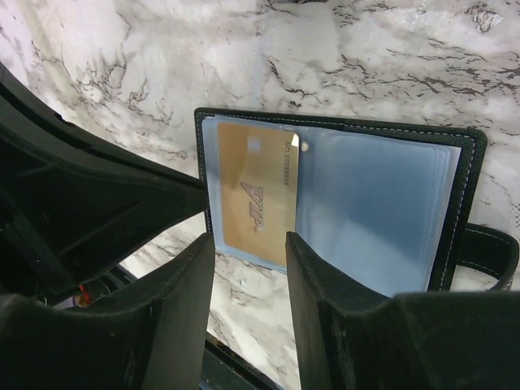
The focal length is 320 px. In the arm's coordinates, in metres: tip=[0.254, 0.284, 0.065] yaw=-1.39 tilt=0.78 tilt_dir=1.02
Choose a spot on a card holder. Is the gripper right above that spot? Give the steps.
Card holder: at (387, 188)
Going straight down, the gripper lands at: (296, 208)
Gap right in the picture ≈ 0.049 m
Gap up in the picture ≈ 0.024 m
Picture right, in the arm's axes = (cos(yaw), sin(yaw)) = (cos(-1.39), sin(-1.39)) = (0.180, -0.984)
Picture up, in the arm's axes = (-sin(yaw), cos(yaw)) = (0.984, 0.180)
Move = gap right × picture right + gap up × picture up = 0.049 × (0.180, -0.984) + 0.024 × (0.984, 0.180) = (0.032, -0.044) m
Goal = tip + move = (0.254, 0.284) + (0.032, -0.044) = (0.286, 0.240) m
Distance to move = √(0.032² + (-0.044)²) = 0.054 m
Lined up (within 0.02 m)? 0.054 ≥ 0.02, so no
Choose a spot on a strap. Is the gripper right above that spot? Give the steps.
Strap: at (488, 251)
Going straight down, the gripper lands at: (296, 208)
Gap right in the picture ≈ 0.093 m
Gap up in the picture ≈ 0.000 m
Picture right, in the arm's axes = (cos(yaw), sin(yaw)) = (cos(-1.39), sin(-1.39)) = (0.180, -0.984)
Picture up, in the arm's axes = (-sin(yaw), cos(yaw)) = (0.984, 0.180)
Move = gap right × picture right + gap up × picture up = 0.093 × (0.180, -0.984) + 0.000 × (0.984, 0.180) = (0.017, -0.092) m
Goal = tip + move = (0.254, 0.284) + (0.017, -0.092) = (0.271, 0.192) m
Distance to move = √(0.017² + (-0.092)²) = 0.094 m
Lined up (within 0.02 m)? 0.094 ≥ 0.02, so no
